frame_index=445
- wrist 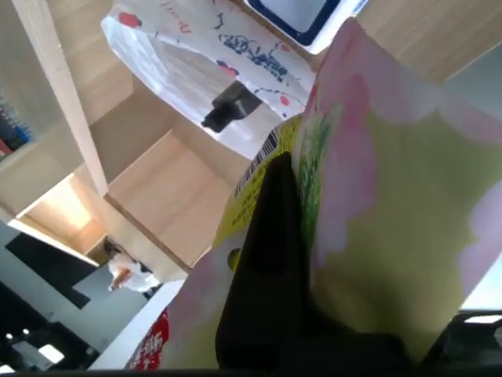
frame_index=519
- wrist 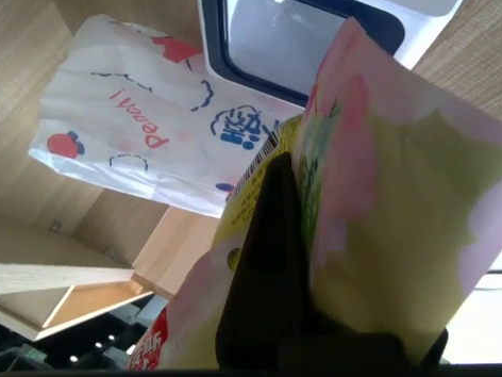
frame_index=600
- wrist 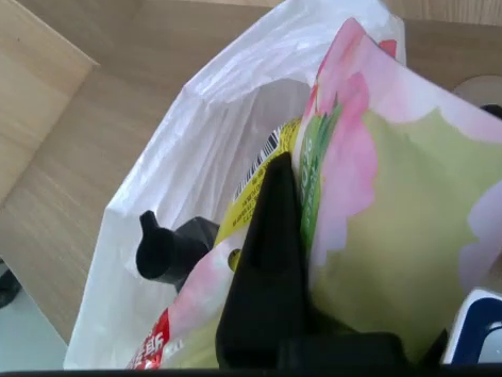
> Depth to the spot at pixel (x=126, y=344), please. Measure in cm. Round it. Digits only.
30
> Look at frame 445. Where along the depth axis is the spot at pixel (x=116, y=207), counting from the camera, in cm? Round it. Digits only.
88
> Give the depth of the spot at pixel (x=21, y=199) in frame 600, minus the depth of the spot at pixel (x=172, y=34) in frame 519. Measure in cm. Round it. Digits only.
22
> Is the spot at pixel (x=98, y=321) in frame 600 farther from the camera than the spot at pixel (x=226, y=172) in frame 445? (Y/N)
N
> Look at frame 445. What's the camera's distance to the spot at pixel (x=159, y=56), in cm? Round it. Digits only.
50
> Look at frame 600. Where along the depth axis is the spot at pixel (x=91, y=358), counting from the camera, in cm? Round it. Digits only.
29
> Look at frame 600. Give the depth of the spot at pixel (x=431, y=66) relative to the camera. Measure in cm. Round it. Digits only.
31
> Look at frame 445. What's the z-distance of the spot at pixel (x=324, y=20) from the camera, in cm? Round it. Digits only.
35
